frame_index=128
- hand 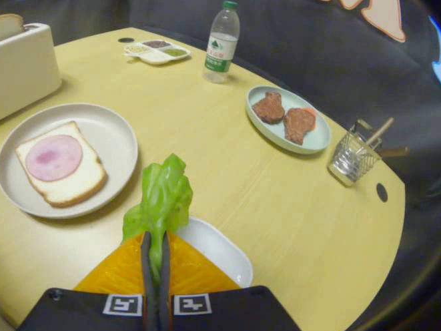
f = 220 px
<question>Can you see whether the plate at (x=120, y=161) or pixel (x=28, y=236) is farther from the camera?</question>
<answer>the plate at (x=120, y=161)</answer>
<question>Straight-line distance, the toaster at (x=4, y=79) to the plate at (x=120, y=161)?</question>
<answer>26.4 centimetres</answer>
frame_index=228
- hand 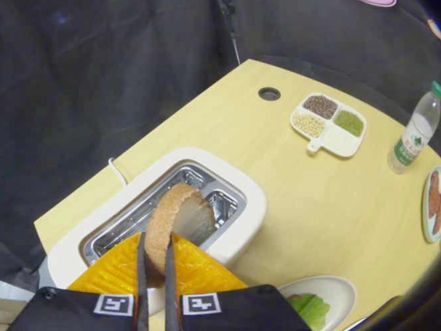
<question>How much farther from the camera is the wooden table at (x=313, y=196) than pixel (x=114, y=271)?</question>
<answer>25.1 centimetres</answer>
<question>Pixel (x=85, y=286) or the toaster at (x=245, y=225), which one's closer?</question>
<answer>pixel (x=85, y=286)</answer>
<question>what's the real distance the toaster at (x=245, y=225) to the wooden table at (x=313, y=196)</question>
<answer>22.5 centimetres</answer>
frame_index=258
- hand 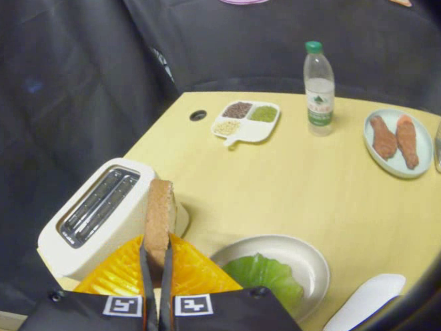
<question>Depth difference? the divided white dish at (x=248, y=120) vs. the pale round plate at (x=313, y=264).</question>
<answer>25.9 centimetres</answer>
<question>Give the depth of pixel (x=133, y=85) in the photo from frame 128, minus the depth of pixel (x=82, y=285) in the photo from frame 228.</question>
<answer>33.0 centimetres</answer>
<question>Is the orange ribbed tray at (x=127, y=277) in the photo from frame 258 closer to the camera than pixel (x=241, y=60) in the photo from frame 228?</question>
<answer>yes</answer>
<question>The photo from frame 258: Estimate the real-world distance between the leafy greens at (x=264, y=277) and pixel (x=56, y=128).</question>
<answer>77.5 centimetres</answer>
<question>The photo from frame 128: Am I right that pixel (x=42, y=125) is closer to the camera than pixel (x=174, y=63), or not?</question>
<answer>yes</answer>
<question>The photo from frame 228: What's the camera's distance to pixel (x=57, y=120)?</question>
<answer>48.3 centimetres</answer>
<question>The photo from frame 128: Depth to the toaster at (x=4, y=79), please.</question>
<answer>19.1 centimetres</answer>
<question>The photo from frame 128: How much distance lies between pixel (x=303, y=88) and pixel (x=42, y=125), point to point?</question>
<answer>69.3 centimetres</answer>
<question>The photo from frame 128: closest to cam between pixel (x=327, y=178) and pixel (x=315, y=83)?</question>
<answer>pixel (x=327, y=178)</answer>
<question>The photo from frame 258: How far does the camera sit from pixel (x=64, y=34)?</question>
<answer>48.1 centimetres</answer>
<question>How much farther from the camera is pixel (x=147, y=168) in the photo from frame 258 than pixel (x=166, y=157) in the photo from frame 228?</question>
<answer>6.8 centimetres</answer>
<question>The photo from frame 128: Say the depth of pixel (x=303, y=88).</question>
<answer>62.5 centimetres</answer>
